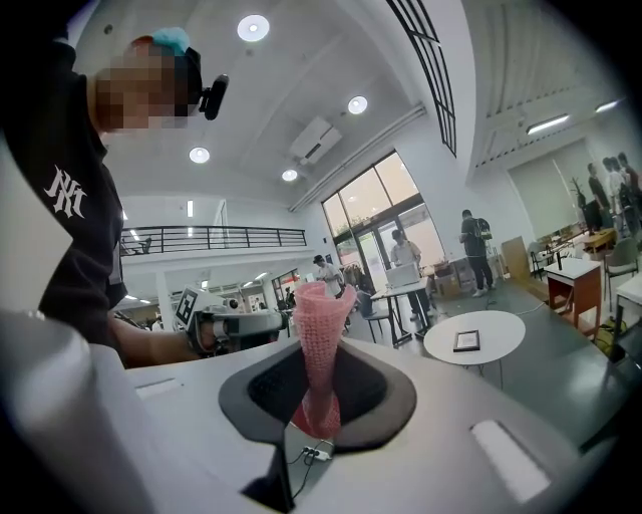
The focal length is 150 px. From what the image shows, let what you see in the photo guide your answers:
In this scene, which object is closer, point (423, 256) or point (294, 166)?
point (423, 256)

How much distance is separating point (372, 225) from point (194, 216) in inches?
270.90

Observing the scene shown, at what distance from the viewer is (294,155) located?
4847mm

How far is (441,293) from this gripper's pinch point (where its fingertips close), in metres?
3.931

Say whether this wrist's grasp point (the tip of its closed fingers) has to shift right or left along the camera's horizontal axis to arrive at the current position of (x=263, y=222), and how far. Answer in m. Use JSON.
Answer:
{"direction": "left", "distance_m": 2.170}

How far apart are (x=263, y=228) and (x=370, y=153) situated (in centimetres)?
446.9

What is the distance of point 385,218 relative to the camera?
14.952 feet

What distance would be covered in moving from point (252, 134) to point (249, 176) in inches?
66.79

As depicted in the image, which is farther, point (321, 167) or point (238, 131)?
point (321, 167)

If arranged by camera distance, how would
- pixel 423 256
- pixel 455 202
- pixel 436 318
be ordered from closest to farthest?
1. pixel 436 318
2. pixel 455 202
3. pixel 423 256

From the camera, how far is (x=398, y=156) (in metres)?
3.855

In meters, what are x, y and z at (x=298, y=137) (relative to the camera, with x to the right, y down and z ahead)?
(-0.659, -3.629, 3.695)

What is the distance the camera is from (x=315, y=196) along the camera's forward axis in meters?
5.730

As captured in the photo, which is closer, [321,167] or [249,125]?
[249,125]

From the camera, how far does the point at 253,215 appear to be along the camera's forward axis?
5.269m

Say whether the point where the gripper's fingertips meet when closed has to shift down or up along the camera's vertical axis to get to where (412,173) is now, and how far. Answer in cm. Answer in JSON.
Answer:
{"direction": "up", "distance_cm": 259.9}

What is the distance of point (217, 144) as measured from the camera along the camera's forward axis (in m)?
3.415

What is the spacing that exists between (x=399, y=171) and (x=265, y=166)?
4.645 metres

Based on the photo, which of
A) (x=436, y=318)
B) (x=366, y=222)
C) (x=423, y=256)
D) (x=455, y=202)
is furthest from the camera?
(x=366, y=222)

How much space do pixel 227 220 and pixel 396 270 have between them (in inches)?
205.69

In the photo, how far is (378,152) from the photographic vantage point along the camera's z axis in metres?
4.176

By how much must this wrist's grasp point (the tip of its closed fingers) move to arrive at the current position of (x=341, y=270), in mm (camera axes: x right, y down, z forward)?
(742, 295, 5249)

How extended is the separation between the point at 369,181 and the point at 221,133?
4987 mm

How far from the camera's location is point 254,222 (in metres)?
5.208

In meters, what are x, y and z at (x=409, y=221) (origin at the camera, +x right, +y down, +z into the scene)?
(2.657, -1.182, 4.086)

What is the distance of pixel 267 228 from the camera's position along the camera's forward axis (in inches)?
206.56

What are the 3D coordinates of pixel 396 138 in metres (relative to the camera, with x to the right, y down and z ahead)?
(2.374, -3.850, 3.689)
